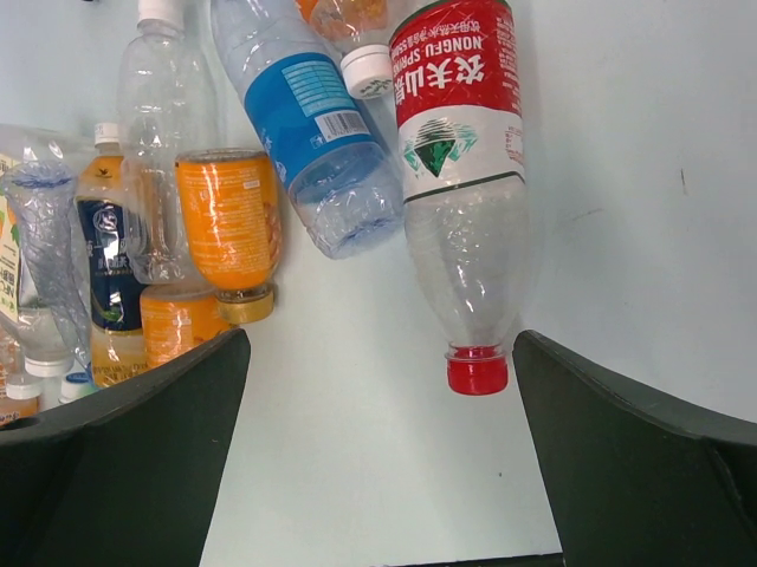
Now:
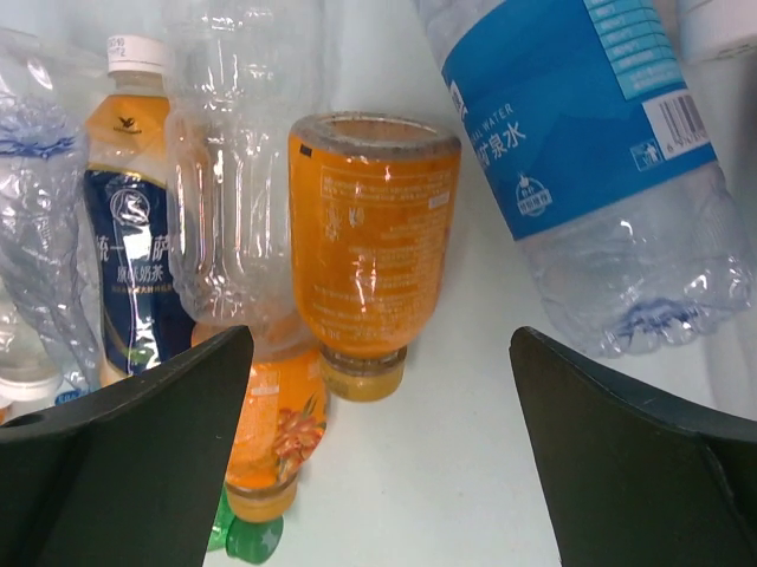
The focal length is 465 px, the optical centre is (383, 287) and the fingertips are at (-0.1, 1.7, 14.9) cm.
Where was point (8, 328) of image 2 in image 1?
[34, 314]
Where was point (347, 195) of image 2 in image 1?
[196, 184]
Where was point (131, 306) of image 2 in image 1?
[106, 283]
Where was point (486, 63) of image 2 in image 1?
[254, 110]
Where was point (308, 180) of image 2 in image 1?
[180, 180]
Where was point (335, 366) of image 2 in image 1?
[222, 300]
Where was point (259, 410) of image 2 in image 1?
[179, 337]
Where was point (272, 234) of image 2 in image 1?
[180, 222]
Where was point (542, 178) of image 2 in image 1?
[281, 161]
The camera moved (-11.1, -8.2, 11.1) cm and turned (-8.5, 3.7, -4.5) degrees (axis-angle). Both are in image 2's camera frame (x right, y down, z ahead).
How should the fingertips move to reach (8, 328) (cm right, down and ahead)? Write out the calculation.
Same point in image 1: (34, 314)
Lens distortion: small
With the camera's turn undone = (34, 314) rotated by (8.5, -3.7, 4.5) degrees = (-16, 214)
Parallax in y = 214 - 328 = -114 px
Pixels from centre = 214 - 287 = -73 px
Depth = (focal length · move down - pixels from centre · move ahead) / parallax = (465 · (-8.2) - (-73) · 11.1) / (-114) = (-3813 - (-810.3)) / (-114) = -3002.7 / (-114) = 26.3 cm
Right of the camera ≈ -21.6 cm
Down from the camera ≈ 2.4 cm
Offset = (right, down, depth) - fingertips = (-21.6, 2.4, 26.3) - (-0.1, 1.7, 14.9) = (-21.5, 0.7, 11.4) cm
Between the fingers? no
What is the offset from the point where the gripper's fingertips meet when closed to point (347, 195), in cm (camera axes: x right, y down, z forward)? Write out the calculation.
Same point in image 1: (196, 184)
Lens distortion: small
With the camera's turn undone = (196, 184) rotated by (8.5, -3.7, 4.5) degrees = (162, 87)
Parallax in x = 162 - 347 = -185 px
Pixels from centre = 162 - 383 = -221 px
Depth = (focal length · move right - pixels from centre · move ahead) / parallax = (465 · (-11.1) - (-221) · 11.1) / (-185) = (-5161.5 - (-2453.1)) / (-185) = -2708.4 / (-185) = 14.6 cm
Right of the camera = (x - centre x) · depth / focal length = (347 - 383) · 14.6 / 465 = -1.1 cm
Down from the camera = (y - centre y) · depth / focal length = (195 - 287) · 14.6 / 465 = -2.9 cm
Offset = (right, down, depth) - fingertips = (-1.1, -2.9, 14.6) - (-0.1, 1.7, 14.9) = (-1.0, -4.6, -0.3) cm
Between the fingers? no
